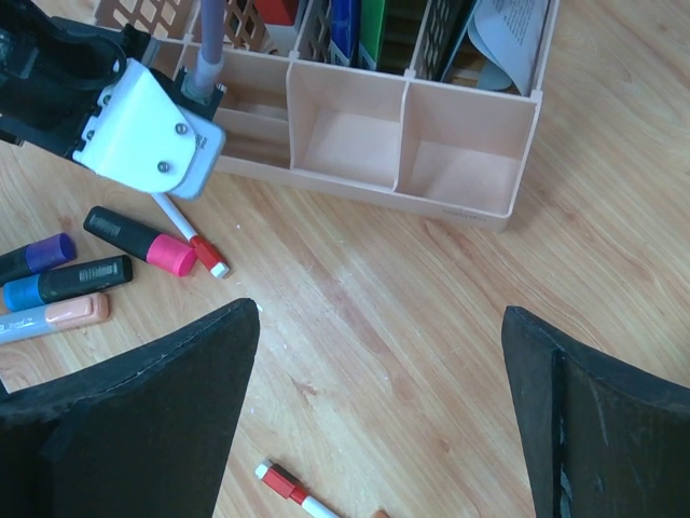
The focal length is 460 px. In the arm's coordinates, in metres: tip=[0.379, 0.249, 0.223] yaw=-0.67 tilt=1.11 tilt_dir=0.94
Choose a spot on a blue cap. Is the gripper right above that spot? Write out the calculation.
Blue cap: at (22, 290)
Spot straight below the gripper: (416, 341)
Error right in the image ≈ -0.325 m
Error up in the image ≈ 0.043 m
Image right, in the arm's axes = (cos(yaw), sin(yaw)) = (cos(-0.67), sin(-0.67)) = (0.784, -0.621)
Image up, in the arm's axes = (-sin(yaw), cos(yaw)) = (0.621, 0.784)
Move = error right · image right + error up · image up = -0.325 · (0.784, -0.621) + 0.043 · (0.621, 0.784) = (-0.228, 0.236) m
Target = tip + move = (0.379, 0.249) + (-0.228, 0.236) = (0.151, 0.485) m
Distance to move = √((-0.228)² + 0.236²) = 0.328 m
Lined up (within 0.02 m)? 0.328 ≥ 0.02, so no
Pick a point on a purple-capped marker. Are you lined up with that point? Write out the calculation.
Purple-capped marker: at (50, 253)
Spot straight below the gripper: (416, 341)
Error right in the image ≈ -0.305 m
Error up in the image ≈ 0.075 m
Image right, in the arm's axes = (cos(yaw), sin(yaw)) = (cos(-0.67), sin(-0.67)) = (0.784, -0.621)
Image up, in the arm's axes = (-sin(yaw), cos(yaw)) = (0.621, 0.784)
Move = error right · image right + error up · image up = -0.305 · (0.784, -0.621) + 0.075 · (0.621, 0.784) = (-0.193, 0.248) m
Target = tip + move = (0.379, 0.249) + (-0.193, 0.248) = (0.186, 0.497) m
Distance to move = √((-0.193)² + 0.248²) = 0.314 m
Lined up (within 0.02 m)? 0.314 ≥ 0.02, so no
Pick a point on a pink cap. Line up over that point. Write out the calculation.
Pink cap: at (170, 254)
Spot straight below the gripper: (416, 341)
Error right in the image ≈ -0.195 m
Error up in the image ≈ 0.070 m
Image right, in the arm's axes = (cos(yaw), sin(yaw)) = (cos(-0.67), sin(-0.67)) = (0.784, -0.621)
Image up, in the arm's axes = (-sin(yaw), cos(yaw)) = (0.621, 0.784)
Move = error right · image right + error up · image up = -0.195 · (0.784, -0.621) + 0.070 · (0.621, 0.784) = (-0.109, 0.176) m
Target = tip + move = (0.379, 0.249) + (-0.109, 0.176) = (0.270, 0.425) m
Distance to move = √((-0.109)² + 0.176²) = 0.207 m
Lined up before the move (within 0.02 m)? 0.207 ≥ 0.02, so no
